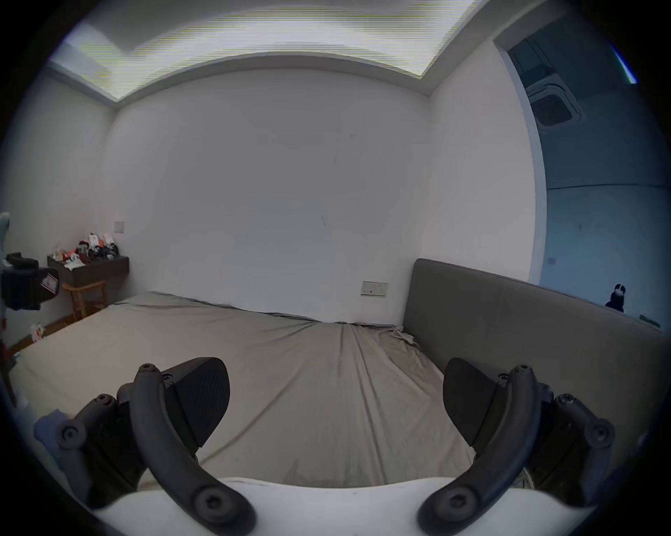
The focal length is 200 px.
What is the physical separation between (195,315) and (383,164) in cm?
151.6

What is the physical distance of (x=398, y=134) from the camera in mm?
1141

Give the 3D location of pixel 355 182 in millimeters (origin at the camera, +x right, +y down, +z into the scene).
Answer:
(127, -545, 1177)

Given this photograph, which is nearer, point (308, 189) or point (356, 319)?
point (308, 189)

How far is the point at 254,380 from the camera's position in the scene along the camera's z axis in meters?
0.618

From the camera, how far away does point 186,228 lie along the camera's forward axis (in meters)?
1.106

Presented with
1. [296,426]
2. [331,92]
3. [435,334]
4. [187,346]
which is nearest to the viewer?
[296,426]

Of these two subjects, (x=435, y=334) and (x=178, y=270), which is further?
(x=178, y=270)

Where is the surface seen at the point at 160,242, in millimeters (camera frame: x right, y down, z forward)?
(-1295, -192, 1092)

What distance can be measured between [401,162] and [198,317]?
1614mm

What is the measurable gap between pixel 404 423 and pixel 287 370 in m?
0.483

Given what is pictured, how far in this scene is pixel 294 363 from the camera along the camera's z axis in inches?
30.67

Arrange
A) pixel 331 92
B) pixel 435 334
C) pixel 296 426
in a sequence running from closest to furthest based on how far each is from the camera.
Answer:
pixel 296 426 → pixel 435 334 → pixel 331 92

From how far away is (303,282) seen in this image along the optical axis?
1.249m

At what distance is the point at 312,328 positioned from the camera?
1.152 m

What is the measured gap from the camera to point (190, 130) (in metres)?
0.978

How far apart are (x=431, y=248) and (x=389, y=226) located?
0.305m

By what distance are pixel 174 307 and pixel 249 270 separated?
577 millimetres

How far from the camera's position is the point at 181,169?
1026 mm

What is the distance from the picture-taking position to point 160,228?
1.076m

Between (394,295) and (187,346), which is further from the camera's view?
(394,295)

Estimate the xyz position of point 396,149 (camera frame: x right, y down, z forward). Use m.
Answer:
(0.420, -0.812, 1.160)

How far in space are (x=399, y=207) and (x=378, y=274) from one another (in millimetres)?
464
